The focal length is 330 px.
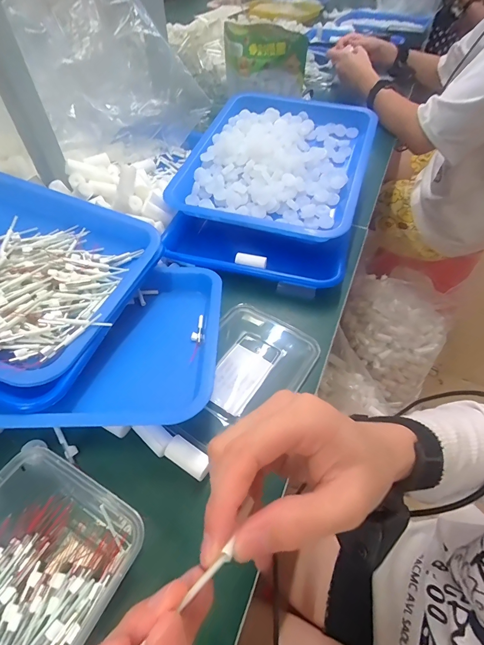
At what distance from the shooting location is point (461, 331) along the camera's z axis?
1.445 meters

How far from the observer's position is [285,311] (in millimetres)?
416

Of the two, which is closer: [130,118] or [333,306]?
[333,306]

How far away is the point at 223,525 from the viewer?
132mm

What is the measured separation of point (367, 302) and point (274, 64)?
652 millimetres

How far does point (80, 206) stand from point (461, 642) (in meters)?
0.577

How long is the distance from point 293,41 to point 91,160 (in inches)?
16.40

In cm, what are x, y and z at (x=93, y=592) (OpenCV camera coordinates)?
(-9.7, 17.7, 21.9)

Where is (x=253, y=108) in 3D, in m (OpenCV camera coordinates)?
(0.020, -0.386, 0.603)

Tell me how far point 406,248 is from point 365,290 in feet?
0.559

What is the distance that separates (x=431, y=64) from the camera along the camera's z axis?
2.831 ft

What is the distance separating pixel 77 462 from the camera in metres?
0.303

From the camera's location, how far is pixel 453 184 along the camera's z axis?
80.3cm

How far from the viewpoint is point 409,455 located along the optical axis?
0.667 ft

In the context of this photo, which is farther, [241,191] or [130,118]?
[130,118]

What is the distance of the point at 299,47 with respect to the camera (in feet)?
1.968

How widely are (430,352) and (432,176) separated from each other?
0.474m

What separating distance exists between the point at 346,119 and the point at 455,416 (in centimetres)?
51.7

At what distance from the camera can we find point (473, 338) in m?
1.453

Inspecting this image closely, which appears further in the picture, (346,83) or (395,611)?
(346,83)

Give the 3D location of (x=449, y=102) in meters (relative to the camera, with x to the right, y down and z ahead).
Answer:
(0.377, -0.401, 0.609)

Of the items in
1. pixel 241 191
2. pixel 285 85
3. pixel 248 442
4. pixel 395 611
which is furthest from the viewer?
pixel 285 85

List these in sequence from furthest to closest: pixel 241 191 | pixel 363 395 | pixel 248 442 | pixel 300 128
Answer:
pixel 363 395 > pixel 300 128 > pixel 241 191 > pixel 248 442
